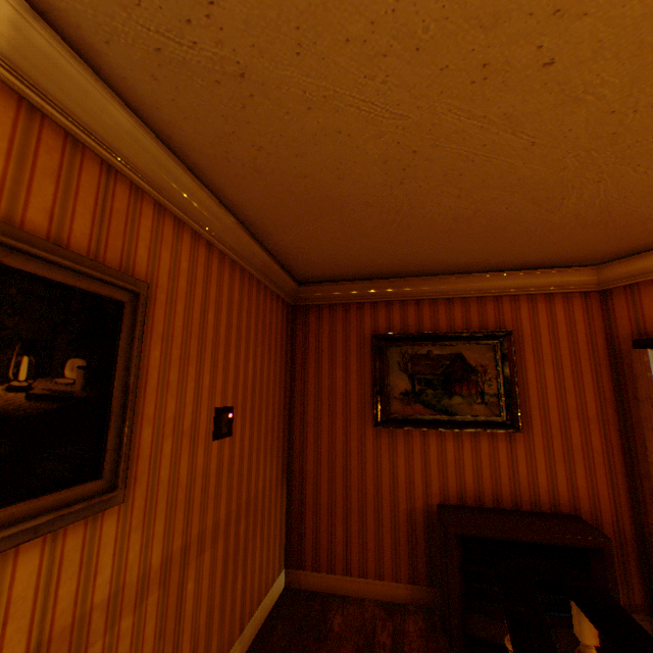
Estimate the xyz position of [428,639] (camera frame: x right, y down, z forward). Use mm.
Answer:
(825, 2540, 2652)

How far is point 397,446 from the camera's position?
338 centimetres

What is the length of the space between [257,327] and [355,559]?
2.52 meters

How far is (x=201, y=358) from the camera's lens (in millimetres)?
2094

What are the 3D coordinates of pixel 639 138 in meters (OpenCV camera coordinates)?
(1.52, -0.92, 1.59)

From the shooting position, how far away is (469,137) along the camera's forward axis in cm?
159

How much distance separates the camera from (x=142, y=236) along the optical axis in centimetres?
164

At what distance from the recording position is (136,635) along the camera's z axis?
1521 millimetres

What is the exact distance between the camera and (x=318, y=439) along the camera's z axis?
11.7 ft

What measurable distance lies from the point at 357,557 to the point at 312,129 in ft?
12.1

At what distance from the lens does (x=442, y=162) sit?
5.82 feet

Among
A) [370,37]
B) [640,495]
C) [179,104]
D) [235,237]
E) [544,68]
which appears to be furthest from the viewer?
[640,495]

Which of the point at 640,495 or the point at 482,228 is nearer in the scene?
the point at 482,228

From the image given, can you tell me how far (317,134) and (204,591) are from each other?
273cm

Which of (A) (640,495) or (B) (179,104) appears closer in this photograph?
(B) (179,104)

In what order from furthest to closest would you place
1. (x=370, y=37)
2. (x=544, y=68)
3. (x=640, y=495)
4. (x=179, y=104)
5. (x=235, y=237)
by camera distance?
(x=640, y=495) → (x=235, y=237) → (x=179, y=104) → (x=544, y=68) → (x=370, y=37)

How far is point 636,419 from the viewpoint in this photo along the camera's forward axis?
2.90 m

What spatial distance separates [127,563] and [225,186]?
2024mm

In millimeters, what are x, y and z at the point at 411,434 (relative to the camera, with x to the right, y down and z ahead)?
(879, 1111, 3369)

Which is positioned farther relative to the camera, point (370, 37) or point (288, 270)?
point (288, 270)

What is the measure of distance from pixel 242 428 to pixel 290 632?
178 cm

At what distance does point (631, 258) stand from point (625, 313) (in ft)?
1.65

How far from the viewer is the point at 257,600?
276 cm
